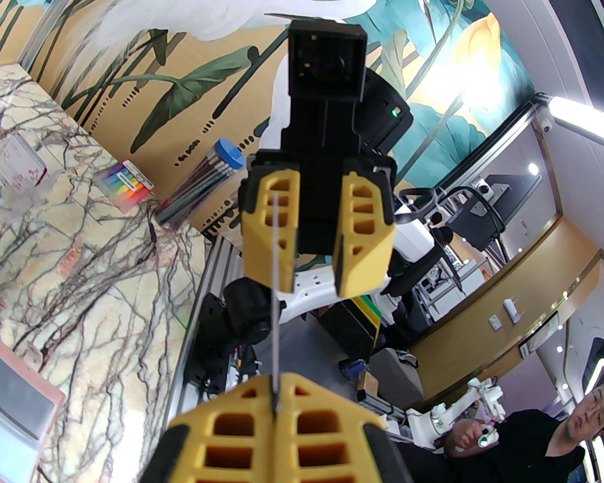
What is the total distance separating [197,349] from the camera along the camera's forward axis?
45.1 cm

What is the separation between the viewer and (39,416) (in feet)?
0.644

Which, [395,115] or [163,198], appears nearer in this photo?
[395,115]

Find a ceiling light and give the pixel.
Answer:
(574, 111)

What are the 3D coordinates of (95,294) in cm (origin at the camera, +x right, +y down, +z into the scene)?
(-24.6, 8.5, 37.6)

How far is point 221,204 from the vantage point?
2.354 ft

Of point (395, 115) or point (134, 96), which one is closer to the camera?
point (395, 115)

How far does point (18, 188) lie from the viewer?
0.323 meters

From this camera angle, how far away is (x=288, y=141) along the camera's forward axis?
0.214 meters

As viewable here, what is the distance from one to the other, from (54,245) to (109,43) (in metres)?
0.480

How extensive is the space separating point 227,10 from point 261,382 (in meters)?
0.670

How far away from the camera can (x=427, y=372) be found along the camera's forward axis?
2.671 metres

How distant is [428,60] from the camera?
55.7 centimetres

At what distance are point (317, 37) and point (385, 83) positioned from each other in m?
0.109

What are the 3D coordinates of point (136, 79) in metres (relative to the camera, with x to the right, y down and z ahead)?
(-0.302, -0.336, 0.580)

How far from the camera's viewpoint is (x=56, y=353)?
0.273m

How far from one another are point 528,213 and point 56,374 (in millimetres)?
5276

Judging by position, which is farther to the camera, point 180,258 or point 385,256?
point 180,258
